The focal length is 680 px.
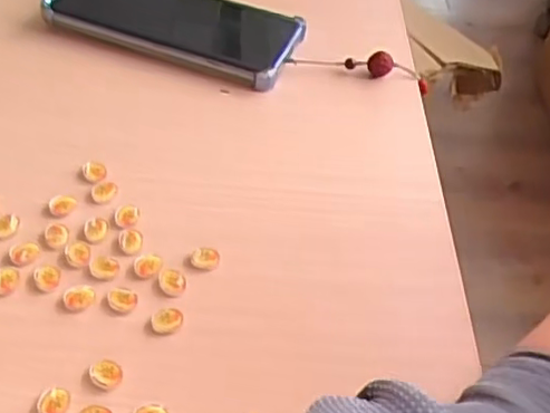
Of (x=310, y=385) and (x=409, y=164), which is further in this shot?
(x=409, y=164)

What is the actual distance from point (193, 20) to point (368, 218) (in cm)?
22.2

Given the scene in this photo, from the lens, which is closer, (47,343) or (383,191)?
(47,343)

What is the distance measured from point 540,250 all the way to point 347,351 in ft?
3.825

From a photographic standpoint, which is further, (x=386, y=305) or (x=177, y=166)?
(x=177, y=166)

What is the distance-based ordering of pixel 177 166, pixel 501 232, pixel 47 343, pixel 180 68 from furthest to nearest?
pixel 501 232 → pixel 180 68 → pixel 177 166 → pixel 47 343

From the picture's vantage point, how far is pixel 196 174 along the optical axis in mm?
377

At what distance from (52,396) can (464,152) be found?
1451 mm

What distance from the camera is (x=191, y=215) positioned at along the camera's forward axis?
0.353m

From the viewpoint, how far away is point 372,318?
324 millimetres

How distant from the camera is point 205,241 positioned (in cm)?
34.3

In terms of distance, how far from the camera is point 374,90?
452 millimetres

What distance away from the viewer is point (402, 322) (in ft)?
1.057

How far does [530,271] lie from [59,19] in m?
1.119

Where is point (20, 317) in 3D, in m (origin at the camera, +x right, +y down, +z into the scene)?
(-0.115, 0.050, 0.303)

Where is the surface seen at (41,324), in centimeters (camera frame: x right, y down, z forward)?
(-10.5, 5.3, 30.2)

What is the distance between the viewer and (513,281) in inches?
51.97

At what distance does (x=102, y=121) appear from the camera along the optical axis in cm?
39.3

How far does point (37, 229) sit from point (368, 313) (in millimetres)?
171

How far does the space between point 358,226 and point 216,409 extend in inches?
5.09

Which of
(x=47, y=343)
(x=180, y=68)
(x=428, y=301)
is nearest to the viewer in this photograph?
(x=47, y=343)

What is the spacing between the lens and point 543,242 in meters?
1.379

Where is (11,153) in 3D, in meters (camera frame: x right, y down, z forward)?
(-0.147, -0.030, 0.378)
